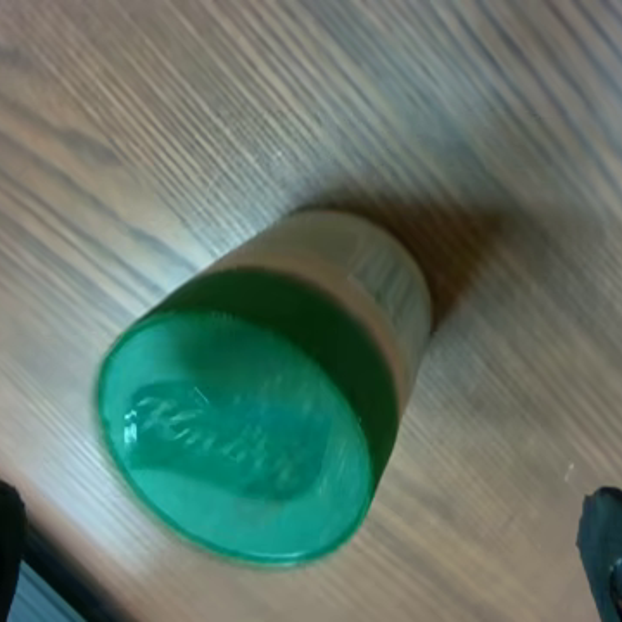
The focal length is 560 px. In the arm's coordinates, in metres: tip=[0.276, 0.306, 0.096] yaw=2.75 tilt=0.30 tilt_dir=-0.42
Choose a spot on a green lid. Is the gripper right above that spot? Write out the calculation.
Green lid: pixel (247, 412)
Spot straight below the gripper: (342, 447)
Offset right in the image ≈ -0.020 m
Offset up in the image ≈ 0.005 m
Image right, in the arm's axes = (cos(yaw), sin(yaw)) = (cos(2.75), sin(2.75)) = (-0.924, 0.382)
Image up, in the arm's axes = (-sin(yaw), cos(yaw)) = (-0.382, -0.924)
Move = offset right × image right + offset up × image up = -0.020 × (-0.924, 0.382) + 0.005 × (-0.382, -0.924) = (0.017, -0.012) m
New position = tip + move = (0.276, 0.306) + (0.017, -0.012) = (0.293, 0.294) m
Length of the move = √(0.017² + (-0.012)²) = 0.021 m
Lined up (within 0.02 m)? 0.021 ≥ 0.02, so no
